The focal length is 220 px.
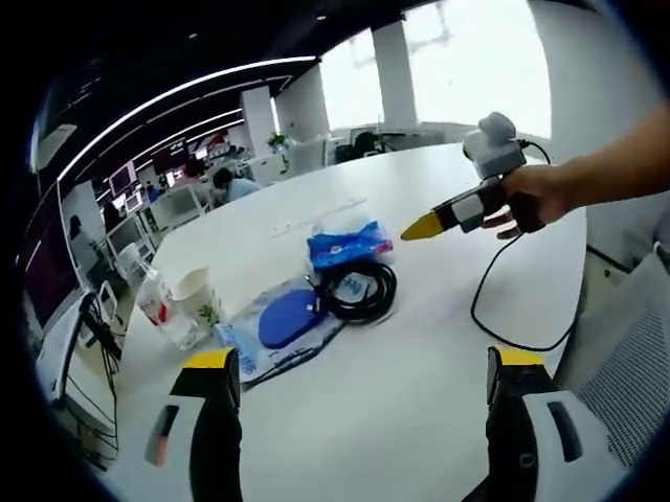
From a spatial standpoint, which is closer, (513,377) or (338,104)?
(513,377)

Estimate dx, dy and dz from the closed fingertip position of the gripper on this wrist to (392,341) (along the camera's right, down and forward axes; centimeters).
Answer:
(4.5, 4.6, 11.8)

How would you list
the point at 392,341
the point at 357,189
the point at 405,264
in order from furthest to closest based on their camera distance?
the point at 357,189, the point at 405,264, the point at 392,341

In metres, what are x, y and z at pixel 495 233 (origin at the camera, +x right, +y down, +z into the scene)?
(0.289, -0.051, 0.391)

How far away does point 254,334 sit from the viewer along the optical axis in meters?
0.263

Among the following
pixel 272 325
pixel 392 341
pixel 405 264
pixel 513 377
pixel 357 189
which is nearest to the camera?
pixel 513 377

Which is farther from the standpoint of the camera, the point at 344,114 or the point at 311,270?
the point at 344,114

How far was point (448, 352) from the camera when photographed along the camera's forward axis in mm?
215

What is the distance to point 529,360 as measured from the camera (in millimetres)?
75

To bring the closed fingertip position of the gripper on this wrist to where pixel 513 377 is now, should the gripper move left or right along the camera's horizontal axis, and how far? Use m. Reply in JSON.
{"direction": "right", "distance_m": 0.071}

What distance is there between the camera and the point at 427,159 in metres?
1.024

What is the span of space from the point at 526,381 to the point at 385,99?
3.577 meters

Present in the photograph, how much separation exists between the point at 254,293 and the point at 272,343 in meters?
0.131

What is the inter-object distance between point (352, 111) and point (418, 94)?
1.532 m

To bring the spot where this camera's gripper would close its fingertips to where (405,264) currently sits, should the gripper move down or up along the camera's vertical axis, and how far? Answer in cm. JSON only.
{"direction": "up", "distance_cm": 4.1}

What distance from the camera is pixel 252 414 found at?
6.92 inches

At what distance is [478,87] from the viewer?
63.01 inches

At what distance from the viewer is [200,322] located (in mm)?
253

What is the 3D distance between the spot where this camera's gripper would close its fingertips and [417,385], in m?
0.121

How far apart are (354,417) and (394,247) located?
11.60 inches

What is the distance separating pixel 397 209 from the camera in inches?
21.04

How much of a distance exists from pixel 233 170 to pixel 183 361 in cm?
288.8

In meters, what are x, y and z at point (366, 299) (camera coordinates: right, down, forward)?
(0.014, 0.053, 0.279)

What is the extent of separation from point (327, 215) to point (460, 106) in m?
2.520

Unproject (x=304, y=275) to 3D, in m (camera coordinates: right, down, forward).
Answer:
(-0.083, 0.028, 0.349)

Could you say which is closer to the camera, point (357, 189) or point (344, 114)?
point (357, 189)

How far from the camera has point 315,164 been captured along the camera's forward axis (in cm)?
190.9
